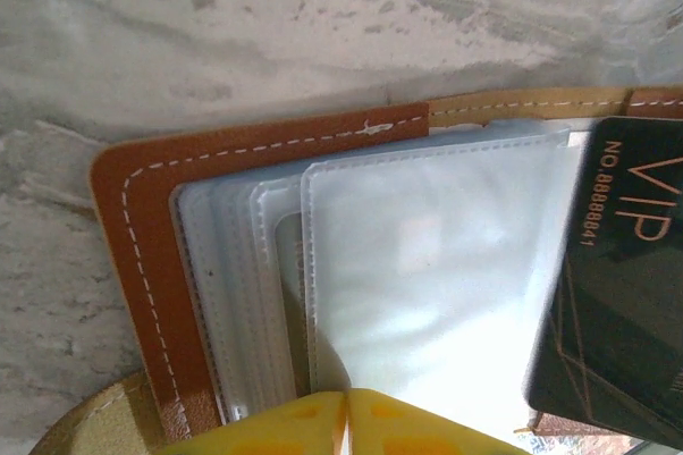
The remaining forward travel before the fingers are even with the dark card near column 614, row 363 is 0.8 inches.
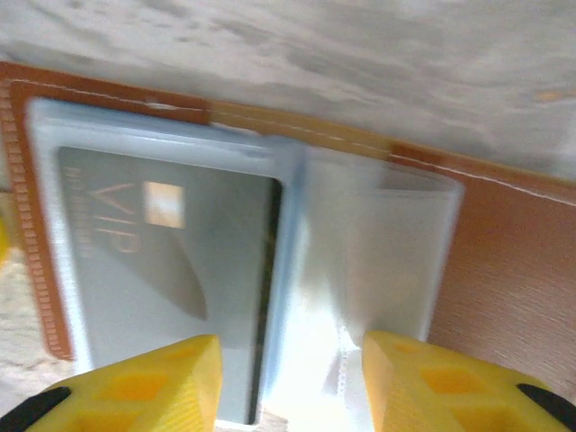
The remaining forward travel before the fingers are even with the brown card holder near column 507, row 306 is 0.2 inches.
